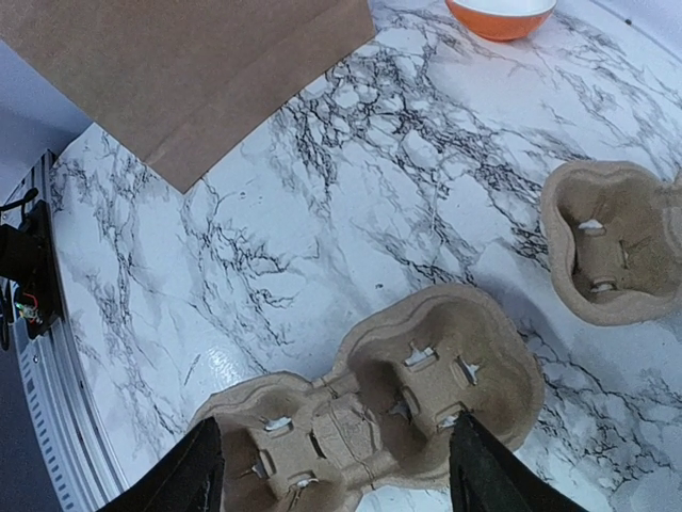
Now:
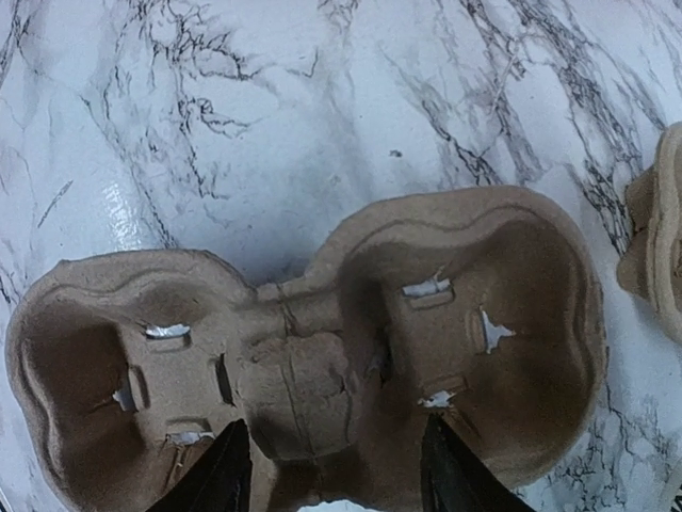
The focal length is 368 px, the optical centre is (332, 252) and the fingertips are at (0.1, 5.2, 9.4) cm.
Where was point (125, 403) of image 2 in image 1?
[260, 473]
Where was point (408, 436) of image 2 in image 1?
[433, 449]
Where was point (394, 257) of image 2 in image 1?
[380, 347]
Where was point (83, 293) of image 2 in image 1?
[227, 407]
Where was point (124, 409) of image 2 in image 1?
[260, 476]
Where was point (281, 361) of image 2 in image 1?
[328, 411]
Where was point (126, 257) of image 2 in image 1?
[246, 383]
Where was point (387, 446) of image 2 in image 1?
[416, 456]
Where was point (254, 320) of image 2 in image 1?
[317, 399]
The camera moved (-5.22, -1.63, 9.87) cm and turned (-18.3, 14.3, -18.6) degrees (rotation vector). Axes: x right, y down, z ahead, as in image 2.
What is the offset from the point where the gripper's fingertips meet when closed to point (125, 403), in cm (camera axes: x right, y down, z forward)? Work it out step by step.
In image 1: (260, 473)
Lens distortion: too large to triangulate
Depth by eye: about 12.9 cm
Right of the camera: about -8.7 cm
Down from the camera: about 6.3 cm
Offset = (right, down, depth) - fingertips = (-8.7, 6.3, 12.9) - (0.1, 5.2, 9.4) = (-8.8, 1.1, 3.5) cm
Between the fingers? no
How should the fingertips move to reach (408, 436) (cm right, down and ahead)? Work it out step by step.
In image 1: (433, 449)
Lens distortion: large, but it has little effect on this depth
Without the rotation = (433, 449) rotated by (18.3, -14.3, 18.6) degrees = (292, 320)
Disparity in x = 292 - 408 = -116 px
Pixels from centre = 292 - 332 = -40 px
Depth = (focal length * move right - pixels from centre * move ahead) / disparity = (368 * (-5.22) - (-40) * 9.87) / (-116) = (-1920.96 - (-394.8)) / (-116) = -1526.16 / (-116) = 13.2 cm
Right of the camera: about 3.0 cm
Down from the camera: about 7.4 cm
Offset = (right, down, depth) - fingertips = (3.0, 7.4, 13.2) - (0.1, 5.2, 9.4) = (2.9, 2.2, 3.8) cm
Between the fingers? no
